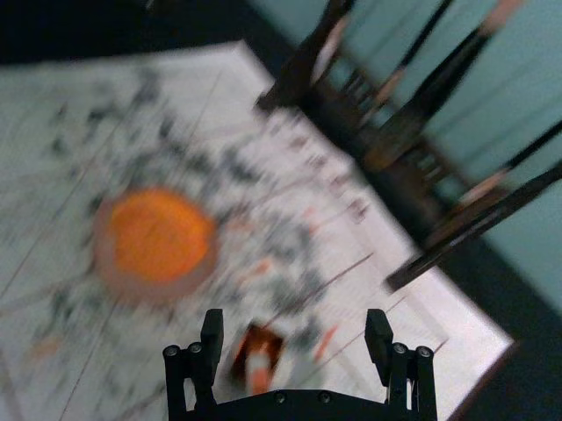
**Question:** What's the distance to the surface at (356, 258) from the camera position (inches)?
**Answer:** It's about 13.2 inches away.

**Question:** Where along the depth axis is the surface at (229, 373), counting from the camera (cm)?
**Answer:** Somewhere near 22.9 centimetres.

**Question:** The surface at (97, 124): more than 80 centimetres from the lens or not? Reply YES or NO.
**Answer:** NO.

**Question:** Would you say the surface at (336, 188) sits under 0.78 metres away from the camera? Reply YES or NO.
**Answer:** YES.

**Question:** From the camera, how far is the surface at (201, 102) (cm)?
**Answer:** 39.7 centimetres.

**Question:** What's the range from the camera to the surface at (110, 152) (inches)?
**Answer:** Depth: 12.6 inches.

